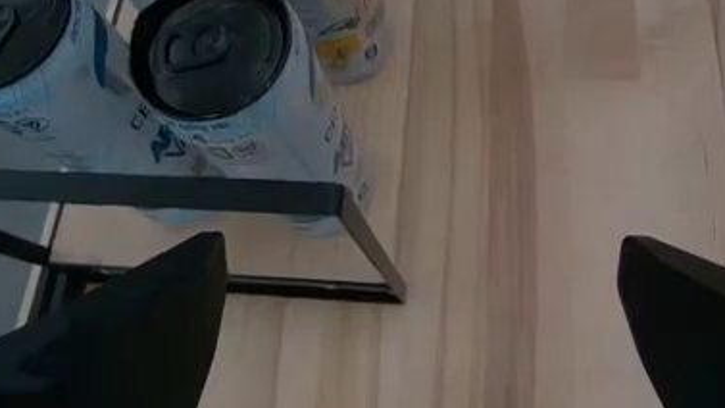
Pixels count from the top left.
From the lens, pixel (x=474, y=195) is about 371 mm away.
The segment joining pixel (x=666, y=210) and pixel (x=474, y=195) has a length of 109 mm.
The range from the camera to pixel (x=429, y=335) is 350 mm.
